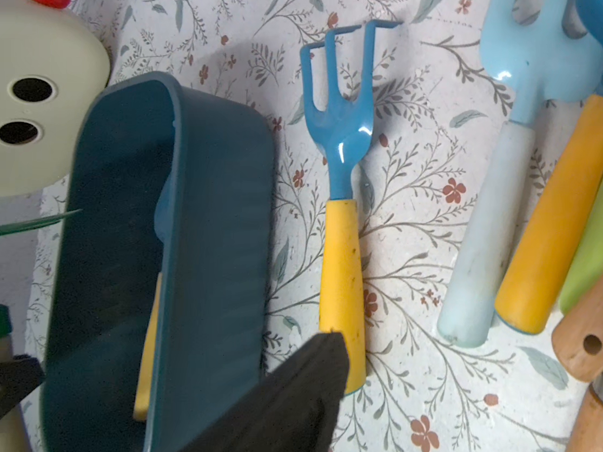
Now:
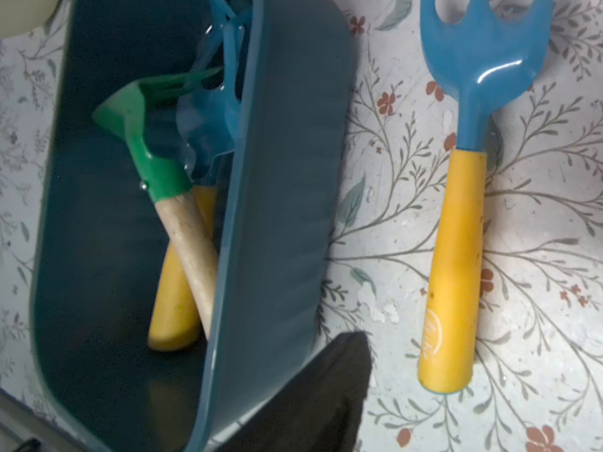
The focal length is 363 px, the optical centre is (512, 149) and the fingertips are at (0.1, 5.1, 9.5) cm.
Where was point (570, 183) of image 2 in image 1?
[418, 210]
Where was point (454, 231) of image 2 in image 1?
[331, 264]
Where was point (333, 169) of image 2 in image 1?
[262, 238]
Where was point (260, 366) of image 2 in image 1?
[200, 408]
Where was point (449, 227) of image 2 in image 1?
[328, 262]
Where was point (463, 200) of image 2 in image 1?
[336, 238]
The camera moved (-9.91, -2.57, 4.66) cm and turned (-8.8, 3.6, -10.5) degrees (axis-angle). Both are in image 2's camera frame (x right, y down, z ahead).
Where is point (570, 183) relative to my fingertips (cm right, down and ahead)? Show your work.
Match in image 1: (418, 210)
Lens distortion: small
Without the rotation = (418, 210) rotated by (8.8, -3.6, 10.5) degrees = (390, 134)
Disparity in x = 390 − 570 = -180 px
Pixels from centre = 390 − 512 = -122 px
Depth = (focal length × move right − pixels from centre × move ahead) ÷ disparity = (363 × (-9.91) − (-122) × 4.66) ÷ (-180) = (-3597.33 − (-568.52)) ÷ (-180) = -3028.81 ÷ (-180) = 16.8 cm
Right of the camera ≈ 2.7 cm
Down from the camera ≈ 1.4 cm
Offset = (right, down, depth) − fingertips = (2.7, 1.4, 16.8) − (0.1, 5.1, 9.5) = (2.6, -3.7, 7.3) cm
Between the fingers? no
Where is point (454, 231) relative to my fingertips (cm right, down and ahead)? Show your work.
Match in image 1: (331, 264)
Lens distortion: small
Without the rotation = (331, 264) rotated by (8.8, -3.6, 10.5) degrees = (294, 172)
Disparity in x = 294 − 454 = -160 px
Pixels from centre = 294 − 512 = -218 px
Depth = (focal length × move right − pixels from centre × move ahead) ÷ disparity = (363 × (-9.91) − (-218) × 4.66) ÷ (-160) = (-3597.33 − (-1015.88)) ÷ (-160) = -2581.45 ÷ (-160) = 16.1 cm
Right of the camera ≈ -2.6 cm
Down from the camera ≈ 3.4 cm
Offset = (right, down, depth) − fingertips = (-2.6, 3.4, 16.1) − (0.1, 5.1, 9.5) = (-2.7, -1.7, 6.6) cm
Between the fingers? no
